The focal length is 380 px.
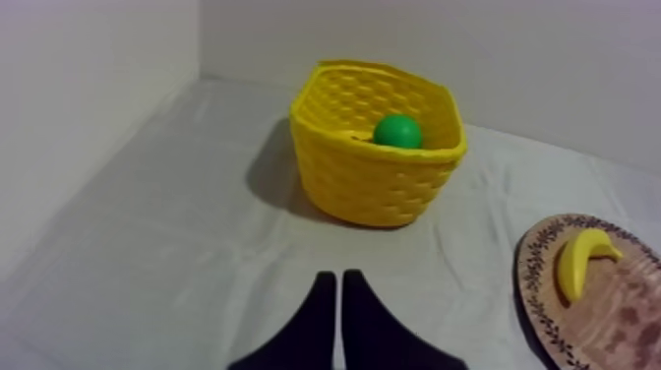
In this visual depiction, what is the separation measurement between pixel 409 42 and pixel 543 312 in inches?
19.52

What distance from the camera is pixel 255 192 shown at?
0.46 meters

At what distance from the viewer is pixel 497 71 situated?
62.1 centimetres

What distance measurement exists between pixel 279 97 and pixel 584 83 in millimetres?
583

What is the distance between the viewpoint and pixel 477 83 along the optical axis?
64.3 centimetres

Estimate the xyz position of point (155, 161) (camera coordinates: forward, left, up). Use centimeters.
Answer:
(49.7, 24.6, 3.7)

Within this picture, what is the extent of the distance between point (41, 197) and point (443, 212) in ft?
1.61

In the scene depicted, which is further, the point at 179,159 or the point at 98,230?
the point at 179,159

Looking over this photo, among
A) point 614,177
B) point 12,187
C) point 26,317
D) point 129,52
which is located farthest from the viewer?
point 614,177

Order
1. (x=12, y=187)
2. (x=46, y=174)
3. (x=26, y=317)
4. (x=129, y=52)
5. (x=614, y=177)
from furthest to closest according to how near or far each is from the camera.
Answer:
(x=614, y=177) → (x=129, y=52) → (x=46, y=174) → (x=12, y=187) → (x=26, y=317)

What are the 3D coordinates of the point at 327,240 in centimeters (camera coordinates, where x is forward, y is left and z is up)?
(39.7, 0.3, -5.5)

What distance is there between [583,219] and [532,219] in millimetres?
83

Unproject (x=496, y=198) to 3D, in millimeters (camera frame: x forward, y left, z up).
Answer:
(476, -222, -13)

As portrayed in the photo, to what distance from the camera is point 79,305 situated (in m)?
0.30

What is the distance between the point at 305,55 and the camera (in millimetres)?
684

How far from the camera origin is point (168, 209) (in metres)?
0.42

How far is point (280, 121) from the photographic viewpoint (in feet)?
1.97

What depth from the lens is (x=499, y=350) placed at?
29.6cm

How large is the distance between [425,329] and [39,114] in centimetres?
46.9

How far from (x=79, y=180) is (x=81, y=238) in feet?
0.34

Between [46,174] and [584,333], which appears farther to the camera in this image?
[46,174]

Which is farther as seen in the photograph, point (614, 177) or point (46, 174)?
point (614, 177)

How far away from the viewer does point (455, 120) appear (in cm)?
41.8
